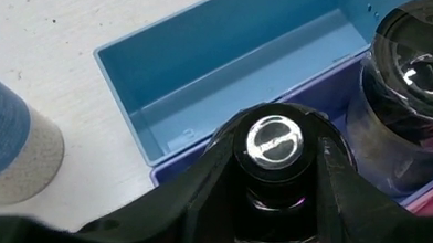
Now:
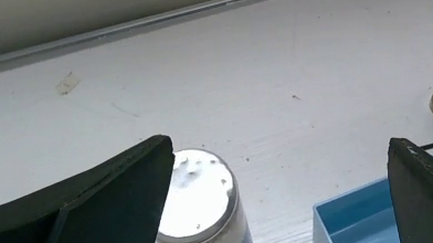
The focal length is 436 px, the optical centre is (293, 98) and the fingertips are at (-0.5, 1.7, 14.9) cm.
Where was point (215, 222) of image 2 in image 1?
out of view
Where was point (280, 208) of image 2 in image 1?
[96, 76]
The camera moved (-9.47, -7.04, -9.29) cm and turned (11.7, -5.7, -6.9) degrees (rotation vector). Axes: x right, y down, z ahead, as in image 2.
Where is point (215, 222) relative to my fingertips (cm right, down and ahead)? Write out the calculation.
Match in image 1: out of view, so can't triangulate
Estimated depth ≈ 24.3 cm
Right of the camera = (x − centre x) × depth / focal length = (215 − 293) × 24.3 / 436 = -4.3 cm
Down from the camera = (y − centre y) × depth / focal length = (222 − 98) × 24.3 / 436 = 6.9 cm
From the fingertips = (right, down, depth) − fingertips = (-4.3, 6.9, 24.3) − (-0.5, 1.7, 14.9) = (-3.8, 5.2, 9.4) cm
Between the fingers? no
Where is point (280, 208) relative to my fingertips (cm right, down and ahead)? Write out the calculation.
Match in image 1: (96, 76)
Lens distortion: small
Without the rotation = (96, 76) rotated by (-11.7, 5.7, 6.9) degrees = (144, 144)
Shift in x = 144 − 280 = -136 px
Pixels from centre = 144 − 293 = -149 px
Depth = (focal length × move right − pixels from centre × move ahead) / shift = (436 × (-9.47) − (-149) × (-9.29)) / (-136) = (-4128.92 − 1384.21) / (-136) = -5513.13 / (-136) = 40.5 cm
Right of the camera = (x − centre x) × depth / focal length = (280 − 293) × 40.5 / 436 = -1.2 cm
Down from the camera = (y − centre y) × depth / focal length = (208 − 98) × 40.5 / 436 = 10.2 cm
From the fingertips = (right, down, depth) − fingertips = (-1.2, 10.2, 40.5) − (-0.5, 1.7, 14.9) = (-0.7, 8.5, 25.6) cm
Between the fingers? no
